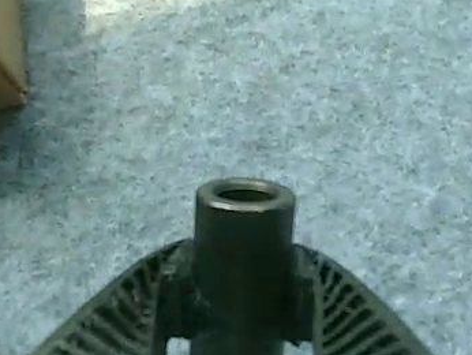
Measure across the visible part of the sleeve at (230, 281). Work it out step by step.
True span: about 1.8 cm
Edges: (194, 281), (295, 281)
Apparent span = 295 - 194 = 101 px
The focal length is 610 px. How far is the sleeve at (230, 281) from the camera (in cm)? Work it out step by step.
Distance = focal length * true span / apparent span = 610 * 1.8 / 101 = 10.9 cm
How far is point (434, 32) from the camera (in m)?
0.190
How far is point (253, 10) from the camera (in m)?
0.194
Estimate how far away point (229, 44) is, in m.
0.189
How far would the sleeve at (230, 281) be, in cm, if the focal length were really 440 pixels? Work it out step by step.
Distance = focal length * true span / apparent span = 440 * 1.8 / 101 = 7.8 cm
